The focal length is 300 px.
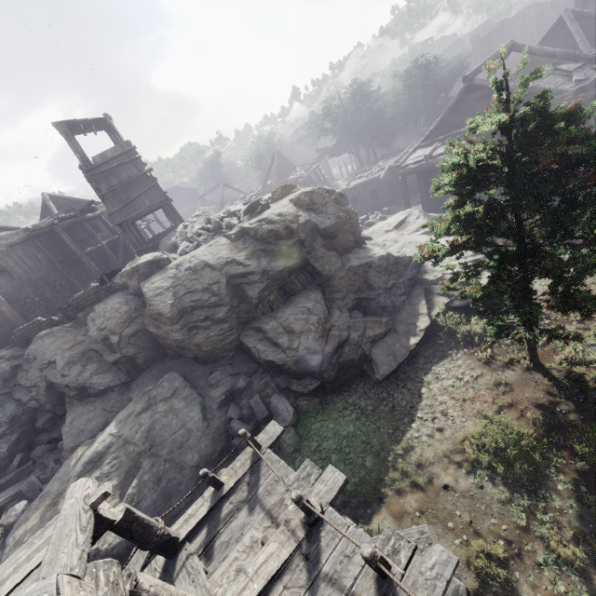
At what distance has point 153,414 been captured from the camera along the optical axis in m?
10.7

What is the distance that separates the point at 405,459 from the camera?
8297 mm

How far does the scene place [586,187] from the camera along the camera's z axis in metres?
6.16

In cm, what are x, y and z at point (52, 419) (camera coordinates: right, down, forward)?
(-1230, 609, 1494)

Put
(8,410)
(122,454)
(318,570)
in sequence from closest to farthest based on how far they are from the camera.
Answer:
1. (318,570)
2. (122,454)
3. (8,410)

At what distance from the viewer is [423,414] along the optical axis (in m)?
9.23

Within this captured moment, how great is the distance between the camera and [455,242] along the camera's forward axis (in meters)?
7.61

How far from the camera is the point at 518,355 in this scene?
957 centimetres

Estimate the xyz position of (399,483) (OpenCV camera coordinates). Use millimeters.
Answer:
(2658, 4888, 7840)

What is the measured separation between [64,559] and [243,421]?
26.9 ft

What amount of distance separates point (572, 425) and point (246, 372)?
1035 cm

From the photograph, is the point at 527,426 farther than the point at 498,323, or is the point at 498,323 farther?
the point at 498,323

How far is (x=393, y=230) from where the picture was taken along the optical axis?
19188 millimetres

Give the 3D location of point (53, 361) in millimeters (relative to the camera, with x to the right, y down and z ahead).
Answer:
(-11914, 3109, 14523)

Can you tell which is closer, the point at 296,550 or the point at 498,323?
the point at 296,550

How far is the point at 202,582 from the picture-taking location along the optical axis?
5332 millimetres

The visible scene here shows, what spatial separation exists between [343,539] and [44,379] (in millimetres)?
16141

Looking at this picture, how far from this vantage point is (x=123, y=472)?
9422 millimetres

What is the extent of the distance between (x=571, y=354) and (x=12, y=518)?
64.4 ft

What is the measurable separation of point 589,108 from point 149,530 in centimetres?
1181

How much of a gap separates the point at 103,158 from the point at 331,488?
70.8ft

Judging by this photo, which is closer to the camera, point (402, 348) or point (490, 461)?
point (490, 461)

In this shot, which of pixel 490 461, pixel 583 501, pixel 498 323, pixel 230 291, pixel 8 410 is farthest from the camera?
pixel 8 410
